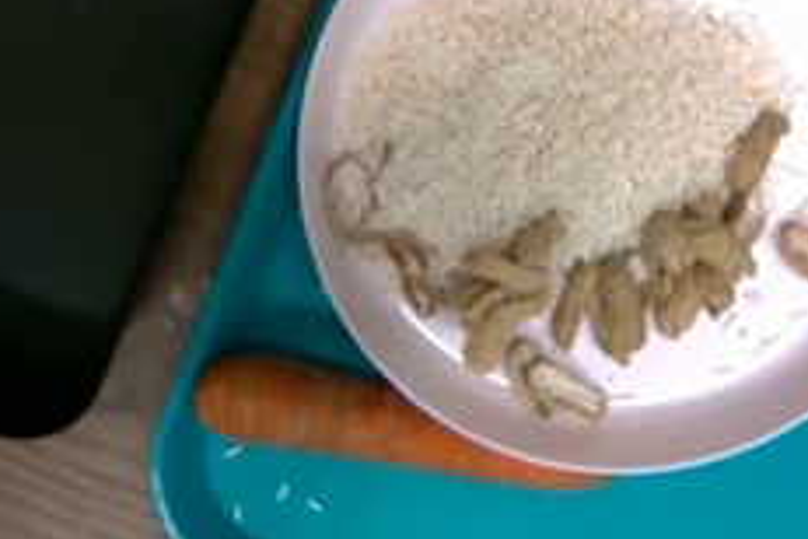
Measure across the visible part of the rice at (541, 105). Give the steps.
Real span ≈ 10.9 cm
Edge pixels: (378, 210), (699, 5)
Apparent span = √((699 - 378)² + (210 - 5)²) = 381 px
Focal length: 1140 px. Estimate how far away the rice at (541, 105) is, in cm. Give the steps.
Depth = focal length × real span / apparent span = 1140 × 10.9 / 381 = 32.6 cm
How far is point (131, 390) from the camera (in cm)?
36.2
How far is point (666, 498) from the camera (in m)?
0.36
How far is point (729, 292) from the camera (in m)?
0.34
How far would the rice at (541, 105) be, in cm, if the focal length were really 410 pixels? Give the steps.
Depth = focal length × real span / apparent span = 410 × 10.9 / 381 = 11.7 cm
